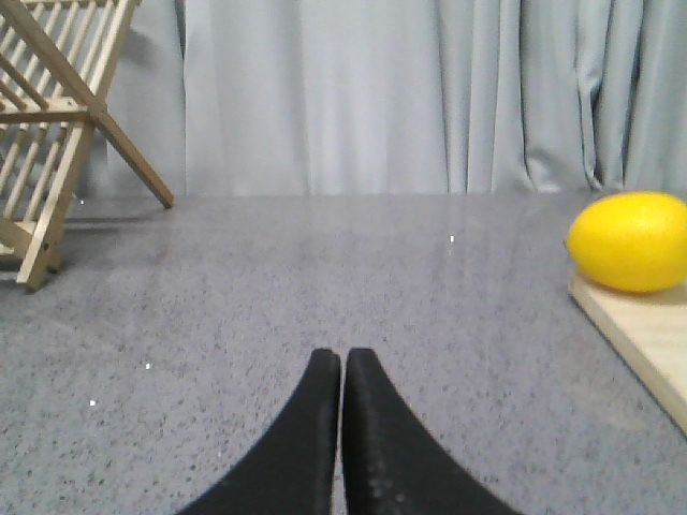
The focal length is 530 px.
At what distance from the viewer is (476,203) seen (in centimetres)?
69.5

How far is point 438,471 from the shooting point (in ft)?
0.22

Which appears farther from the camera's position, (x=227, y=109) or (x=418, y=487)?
(x=227, y=109)

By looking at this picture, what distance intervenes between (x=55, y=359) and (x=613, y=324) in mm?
360

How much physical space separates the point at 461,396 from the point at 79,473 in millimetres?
196

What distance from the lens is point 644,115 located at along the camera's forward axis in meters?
0.69

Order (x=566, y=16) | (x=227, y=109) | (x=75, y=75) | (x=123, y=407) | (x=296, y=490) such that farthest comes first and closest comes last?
1. (x=227, y=109)
2. (x=566, y=16)
3. (x=75, y=75)
4. (x=123, y=407)
5. (x=296, y=490)

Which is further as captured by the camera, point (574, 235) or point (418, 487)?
point (574, 235)

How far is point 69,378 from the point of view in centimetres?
32.8

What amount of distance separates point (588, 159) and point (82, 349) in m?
0.64

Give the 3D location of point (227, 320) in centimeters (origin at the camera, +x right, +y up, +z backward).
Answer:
(-8.7, -6.3, -39.5)

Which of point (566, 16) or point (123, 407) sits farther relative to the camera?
point (566, 16)

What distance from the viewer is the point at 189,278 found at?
477 millimetres

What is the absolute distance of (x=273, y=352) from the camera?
349 mm

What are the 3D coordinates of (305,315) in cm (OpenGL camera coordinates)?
(-2.9, -6.0, -39.9)

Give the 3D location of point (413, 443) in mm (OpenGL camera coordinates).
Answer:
(10, -29, -75)

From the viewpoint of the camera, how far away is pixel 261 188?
76.3 centimetres

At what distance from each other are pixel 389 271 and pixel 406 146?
0.30 metres

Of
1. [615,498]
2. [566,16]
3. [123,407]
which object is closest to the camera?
[615,498]

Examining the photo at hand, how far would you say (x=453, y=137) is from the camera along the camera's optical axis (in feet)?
2.41

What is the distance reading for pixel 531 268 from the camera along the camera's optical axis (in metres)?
0.47

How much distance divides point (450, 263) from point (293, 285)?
0.15 meters

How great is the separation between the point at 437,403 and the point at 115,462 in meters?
0.17
